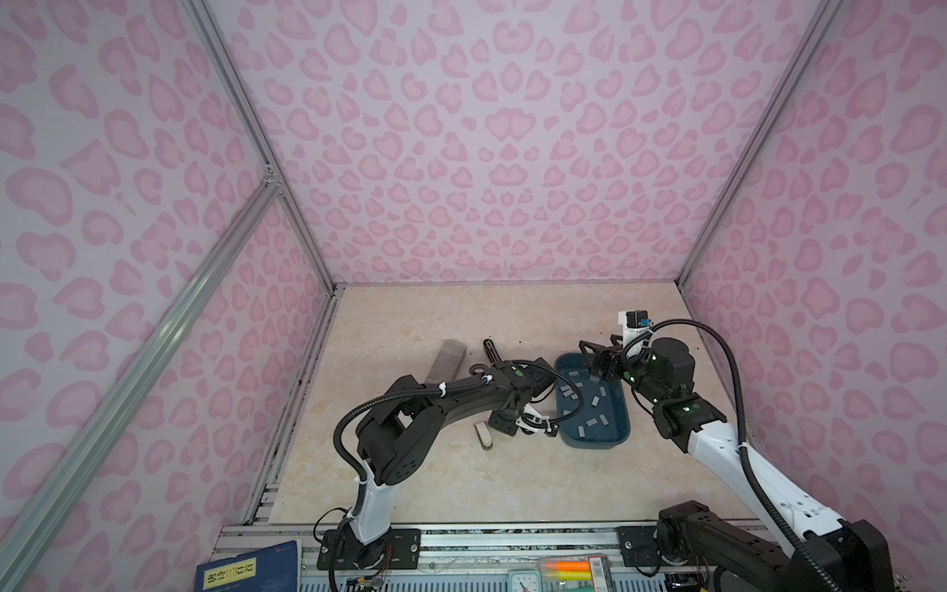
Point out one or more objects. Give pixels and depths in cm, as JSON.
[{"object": "teal plastic tray", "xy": [601, 420], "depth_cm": 92.2}]
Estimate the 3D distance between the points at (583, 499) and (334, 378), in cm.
70.3
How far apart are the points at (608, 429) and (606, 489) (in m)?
0.140
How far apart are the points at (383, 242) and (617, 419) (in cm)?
83.6
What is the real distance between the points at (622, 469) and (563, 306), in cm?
50.4
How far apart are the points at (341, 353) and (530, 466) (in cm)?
61.0
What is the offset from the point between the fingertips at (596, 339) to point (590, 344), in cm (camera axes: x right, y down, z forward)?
-3.0, 0.6, -6.0
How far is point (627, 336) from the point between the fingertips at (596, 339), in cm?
10.7
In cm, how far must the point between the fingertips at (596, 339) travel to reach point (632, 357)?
11.5
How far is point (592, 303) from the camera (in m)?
1.193
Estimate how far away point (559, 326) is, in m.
1.130
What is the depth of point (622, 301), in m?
1.204
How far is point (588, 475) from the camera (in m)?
0.845
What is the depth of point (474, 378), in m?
0.609
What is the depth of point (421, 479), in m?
0.842
